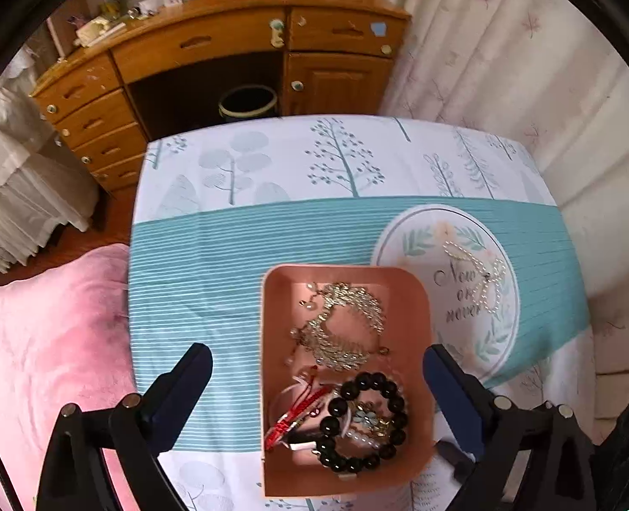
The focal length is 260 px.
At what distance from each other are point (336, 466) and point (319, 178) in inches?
10.76

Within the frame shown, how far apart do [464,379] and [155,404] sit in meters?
0.107

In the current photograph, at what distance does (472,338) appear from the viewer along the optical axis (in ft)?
0.736

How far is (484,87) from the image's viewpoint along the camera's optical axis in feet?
1.288

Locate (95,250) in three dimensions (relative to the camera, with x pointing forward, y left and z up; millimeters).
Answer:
(369, 422, 19)

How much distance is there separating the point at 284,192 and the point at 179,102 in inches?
34.67

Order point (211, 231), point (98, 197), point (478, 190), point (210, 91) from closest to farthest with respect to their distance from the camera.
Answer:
point (211, 231), point (478, 190), point (210, 91), point (98, 197)

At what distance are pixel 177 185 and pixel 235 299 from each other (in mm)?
148

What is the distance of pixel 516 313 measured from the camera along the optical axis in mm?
239

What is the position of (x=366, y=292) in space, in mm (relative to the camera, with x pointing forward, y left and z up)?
(221, -45, -32)

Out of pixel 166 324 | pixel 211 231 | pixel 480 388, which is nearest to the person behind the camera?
pixel 480 388

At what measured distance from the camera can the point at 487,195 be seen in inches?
11.66

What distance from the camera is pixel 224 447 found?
17.0 cm

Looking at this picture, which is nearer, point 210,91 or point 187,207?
point 187,207

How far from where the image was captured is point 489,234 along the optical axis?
27.3cm

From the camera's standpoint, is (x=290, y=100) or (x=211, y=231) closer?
(x=211, y=231)

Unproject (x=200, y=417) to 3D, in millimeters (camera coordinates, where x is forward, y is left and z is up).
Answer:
(177, 99, -138)

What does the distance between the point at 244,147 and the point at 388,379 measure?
28.7 centimetres

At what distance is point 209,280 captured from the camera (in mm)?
221

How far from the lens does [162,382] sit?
73 millimetres

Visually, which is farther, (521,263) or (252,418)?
(521,263)

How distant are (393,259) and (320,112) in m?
0.774

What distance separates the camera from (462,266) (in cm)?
25.2
